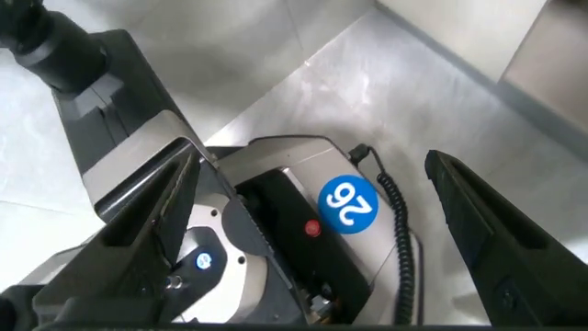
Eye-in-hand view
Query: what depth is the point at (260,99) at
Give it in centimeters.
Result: 89.6 centimeters.
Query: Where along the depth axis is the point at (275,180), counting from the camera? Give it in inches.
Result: Roughly 23.2 inches from the viewpoint.
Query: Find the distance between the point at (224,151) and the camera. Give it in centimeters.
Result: 68.9 centimeters.
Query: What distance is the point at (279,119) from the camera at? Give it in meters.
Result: That's 0.863 meters.
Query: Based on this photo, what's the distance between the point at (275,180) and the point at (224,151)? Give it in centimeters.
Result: Best guess: 16.8 centimeters.
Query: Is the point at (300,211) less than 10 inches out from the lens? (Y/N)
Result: N
